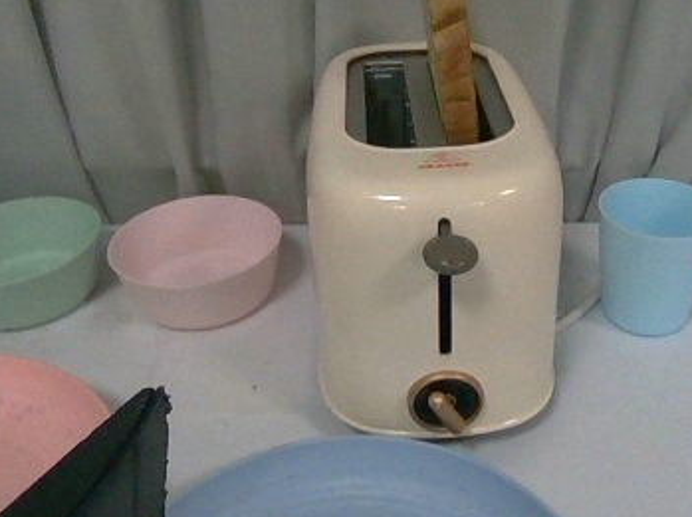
What's the z-distance of the blue cup at <669, 266> from the camera?
=> 47.9cm
Would you need to slide right to line up with the blue cup at <669, 266>? Return a boolean.
=> True
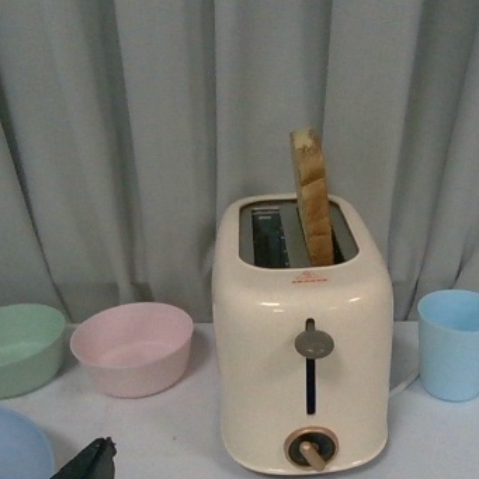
What's the z-distance of the blue cup at <462, 354> from the camera?
=> 48.2cm
Would you need to slide right to line up with the blue cup at <462, 354>? Return a boolean.
=> True
